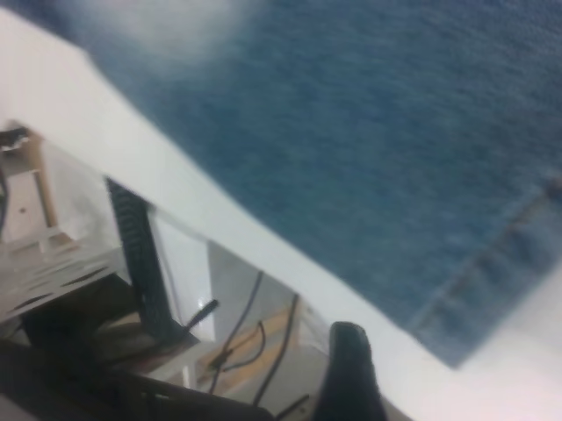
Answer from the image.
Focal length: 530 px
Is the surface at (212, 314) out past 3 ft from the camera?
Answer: Yep
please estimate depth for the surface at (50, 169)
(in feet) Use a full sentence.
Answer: The depth of the surface at (50, 169) is 5.2 ft.
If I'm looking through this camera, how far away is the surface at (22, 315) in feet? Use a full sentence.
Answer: Seen from the camera, the surface at (22, 315) lies at a depth of 4.2 ft.
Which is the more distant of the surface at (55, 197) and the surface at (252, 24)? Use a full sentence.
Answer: Measured from the camera, the farther of the surface at (55, 197) and the surface at (252, 24) is the surface at (55, 197).
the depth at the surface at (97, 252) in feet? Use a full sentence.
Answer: The depth of the surface at (97, 252) is 4.9 ft.
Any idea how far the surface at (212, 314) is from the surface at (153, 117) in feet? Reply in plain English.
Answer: Straight-line distance, the surface at (212, 314) to the surface at (153, 117): 3.2 ft.
